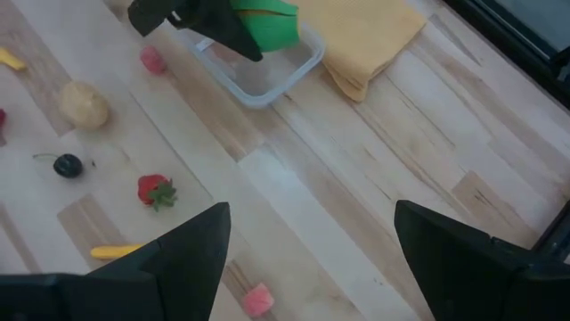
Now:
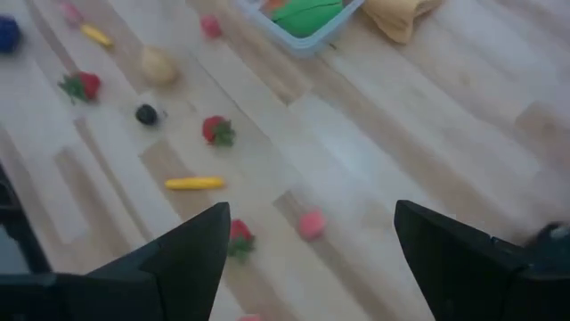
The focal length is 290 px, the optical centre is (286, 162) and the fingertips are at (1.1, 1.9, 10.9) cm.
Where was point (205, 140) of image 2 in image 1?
[141, 201]
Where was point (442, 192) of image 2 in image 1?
[384, 258]
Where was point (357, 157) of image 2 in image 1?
[306, 223]
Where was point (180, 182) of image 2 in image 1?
[109, 251]
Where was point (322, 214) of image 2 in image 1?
[268, 291]
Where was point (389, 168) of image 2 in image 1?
[339, 235]
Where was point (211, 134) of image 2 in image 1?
[149, 197]
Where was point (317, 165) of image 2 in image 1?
[265, 232]
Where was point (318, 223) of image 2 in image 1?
[264, 301]
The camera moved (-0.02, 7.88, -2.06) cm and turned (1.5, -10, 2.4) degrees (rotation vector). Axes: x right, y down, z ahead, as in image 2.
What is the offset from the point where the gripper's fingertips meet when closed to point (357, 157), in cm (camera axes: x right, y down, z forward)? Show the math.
Match in image 1: (306, 223)
Lens distortion: small
With the camera's turn undone = (306, 223) rotated by (-1.5, 10, -2.4) degrees = (361, 231)
Shift in y = 231 - 157 = 74 px
Pixels from centre = 231 - 162 = 69 px
Depth = (focal length * move down - pixels from centre * move ahead) / shift = (290 * 7.88 - 69 * (-2.06)) / 74 = (2285.2 - (-142.14)) / 74 = 2427.34 / 74 = 32.8 cm
Right of the camera = (x - centre x) * depth / focal length = (357 - 286) * 32.8 / 290 = 8.0 cm
Down from the camera = (y - centre y) * depth / focal length = (157 - 162) * 32.8 / 290 = -0.6 cm
From the fingertips = (right, down, depth) - fingertips = (8.0, -0.6, 32.8) - (1.1, 1.9, 10.9) = (6.9, -2.5, 21.9) cm
Between the fingers? no
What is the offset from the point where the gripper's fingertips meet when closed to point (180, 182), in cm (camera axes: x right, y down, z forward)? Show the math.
Match in image 1: (109, 251)
Lens distortion: small
With the camera's turn undone = (109, 251) rotated by (-1.5, 10, -2.4) degrees = (175, 257)
Shift in y = 257 - 182 = 75 px
Pixels from centre = 257 - 162 = 95 px
Depth = (focal length * move down - pixels from centre * move ahead) / shift = (290 * 7.88 - 95 * (-2.06)) / 75 = (2285.2 - (-195.7)) / 75 = 2480.9 / 75 = 33.1 cm
Right of the camera = (x - centre x) * depth / focal length = (180 - 286) * 33.1 / 290 = -12.1 cm
Down from the camera = (y - centre y) * depth / focal length = (182 - 162) * 33.1 / 290 = 2.3 cm
From the fingertips = (right, down, depth) - fingertips = (-12.1, 2.3, 33.1) - (1.1, 1.9, 10.9) = (-13.2, 0.4, 22.2) cm
Between the fingers? no
